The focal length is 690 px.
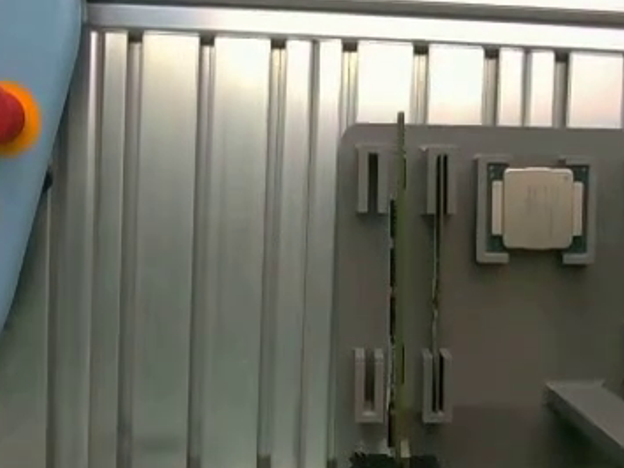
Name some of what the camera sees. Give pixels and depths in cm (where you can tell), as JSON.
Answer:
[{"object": "processor chip", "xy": [538, 206], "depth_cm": 36.2}, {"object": "ram", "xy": [403, 268]}]

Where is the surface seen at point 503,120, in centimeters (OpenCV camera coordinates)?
(10.8, -6.4, 38.5)

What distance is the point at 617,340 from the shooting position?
0.373m

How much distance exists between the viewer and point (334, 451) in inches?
15.38

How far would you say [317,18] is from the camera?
390 mm

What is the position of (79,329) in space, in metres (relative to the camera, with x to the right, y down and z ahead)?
(-0.130, 0.054, 0.398)

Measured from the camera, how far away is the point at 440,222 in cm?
36.1

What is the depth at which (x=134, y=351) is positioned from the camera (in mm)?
396

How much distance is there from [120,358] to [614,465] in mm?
285

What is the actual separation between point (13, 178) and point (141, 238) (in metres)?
0.072

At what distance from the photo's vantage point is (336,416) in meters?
0.389

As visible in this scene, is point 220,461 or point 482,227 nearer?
point 482,227

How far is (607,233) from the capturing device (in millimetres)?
373

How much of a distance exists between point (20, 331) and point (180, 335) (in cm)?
8.9

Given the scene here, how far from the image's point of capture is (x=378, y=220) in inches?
14.96

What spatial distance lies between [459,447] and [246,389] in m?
0.124

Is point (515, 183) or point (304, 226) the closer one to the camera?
point (515, 183)
